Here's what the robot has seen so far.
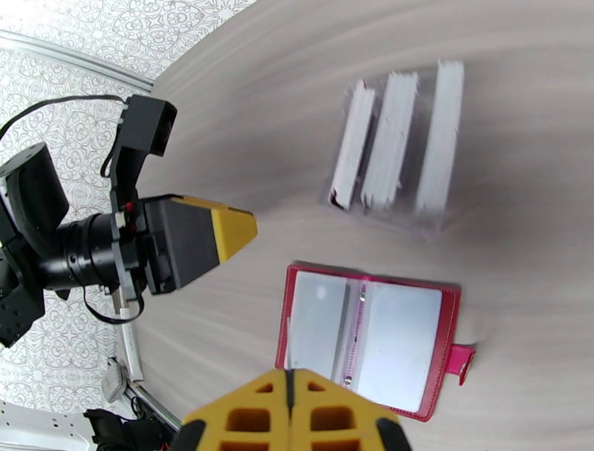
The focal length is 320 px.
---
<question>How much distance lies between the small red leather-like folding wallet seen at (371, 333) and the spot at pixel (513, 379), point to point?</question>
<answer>about 12.1 cm</answer>
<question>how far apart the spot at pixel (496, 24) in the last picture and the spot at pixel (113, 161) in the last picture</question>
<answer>about 34.2 cm</answer>
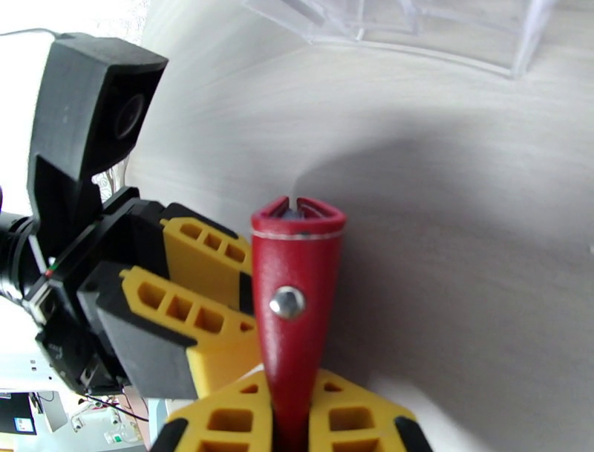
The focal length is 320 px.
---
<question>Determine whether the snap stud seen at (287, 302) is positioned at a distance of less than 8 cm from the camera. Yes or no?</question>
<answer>yes</answer>
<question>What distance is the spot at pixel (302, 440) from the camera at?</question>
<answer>about 6.6 cm</answer>
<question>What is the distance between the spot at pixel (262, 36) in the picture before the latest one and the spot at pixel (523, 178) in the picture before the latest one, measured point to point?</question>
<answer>about 39.1 cm</answer>
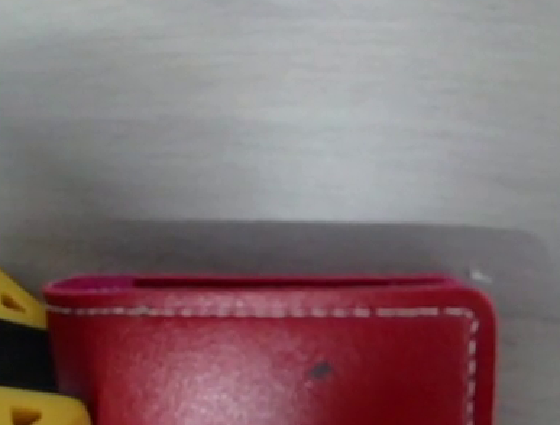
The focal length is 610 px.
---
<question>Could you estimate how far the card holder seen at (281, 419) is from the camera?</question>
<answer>about 8.4 cm</answer>
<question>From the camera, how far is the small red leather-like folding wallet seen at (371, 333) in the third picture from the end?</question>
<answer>about 22.9 cm</answer>
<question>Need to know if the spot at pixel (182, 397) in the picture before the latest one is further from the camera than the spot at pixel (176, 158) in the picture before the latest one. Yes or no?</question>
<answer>no</answer>
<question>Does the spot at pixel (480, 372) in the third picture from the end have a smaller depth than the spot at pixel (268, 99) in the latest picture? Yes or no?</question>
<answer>no</answer>
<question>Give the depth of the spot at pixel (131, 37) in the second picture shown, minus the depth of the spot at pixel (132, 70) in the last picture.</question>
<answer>42.7 cm</answer>
